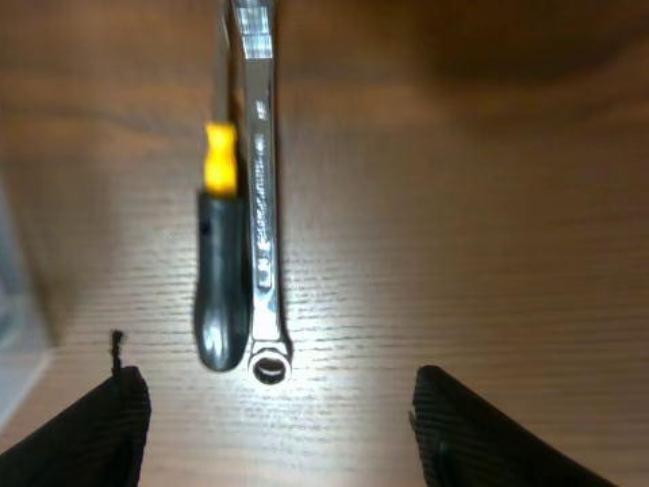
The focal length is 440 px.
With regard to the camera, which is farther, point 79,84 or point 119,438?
point 79,84

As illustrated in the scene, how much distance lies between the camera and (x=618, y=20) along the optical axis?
143 mm

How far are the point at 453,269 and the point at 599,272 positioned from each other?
0.176ft

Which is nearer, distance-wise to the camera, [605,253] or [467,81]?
[467,81]

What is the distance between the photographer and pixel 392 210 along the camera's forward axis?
16.6cm

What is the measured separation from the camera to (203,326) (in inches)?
6.51

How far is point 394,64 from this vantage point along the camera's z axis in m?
0.15

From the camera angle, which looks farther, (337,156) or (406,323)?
(406,323)

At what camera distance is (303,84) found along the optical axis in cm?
14.8

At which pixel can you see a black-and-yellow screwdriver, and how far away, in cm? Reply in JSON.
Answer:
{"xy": [215, 257], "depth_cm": 15.7}

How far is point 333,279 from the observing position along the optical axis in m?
0.18

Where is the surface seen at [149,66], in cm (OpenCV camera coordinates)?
(-6.0, -6.1, 14.5)

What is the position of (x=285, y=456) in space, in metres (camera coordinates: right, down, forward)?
(-0.019, 0.104, 0.214)

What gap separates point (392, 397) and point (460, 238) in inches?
3.09

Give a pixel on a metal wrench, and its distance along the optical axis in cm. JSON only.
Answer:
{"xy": [260, 203], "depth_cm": 16.0}

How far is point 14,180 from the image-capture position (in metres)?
0.16

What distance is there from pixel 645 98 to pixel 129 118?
0.569 ft

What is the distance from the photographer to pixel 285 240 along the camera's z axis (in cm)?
17.0

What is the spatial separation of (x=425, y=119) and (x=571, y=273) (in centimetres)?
8.3
